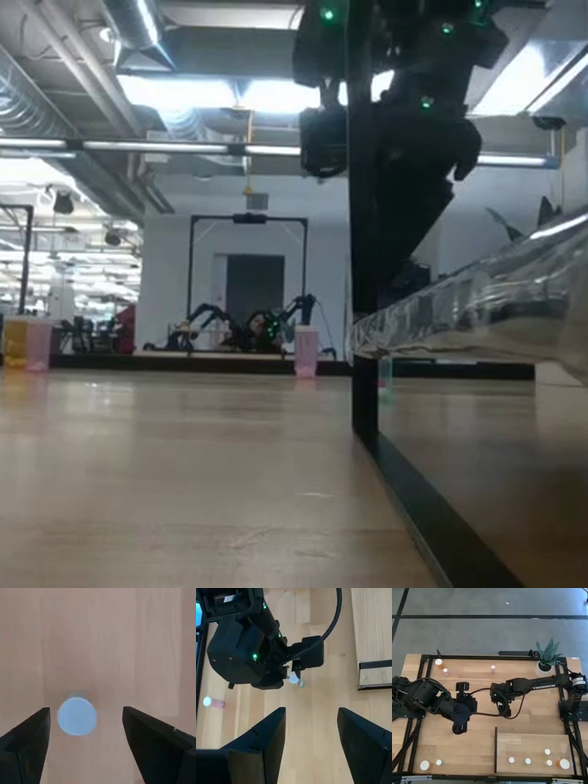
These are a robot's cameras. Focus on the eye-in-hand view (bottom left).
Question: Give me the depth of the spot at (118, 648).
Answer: 0.182 meters

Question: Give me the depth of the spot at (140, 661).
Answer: 0.186 meters

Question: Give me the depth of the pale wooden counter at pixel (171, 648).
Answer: 0.188 meters

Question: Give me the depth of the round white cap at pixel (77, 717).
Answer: 0.119 meters

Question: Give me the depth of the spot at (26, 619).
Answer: 0.169 meters

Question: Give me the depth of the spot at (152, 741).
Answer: 0.083 meters

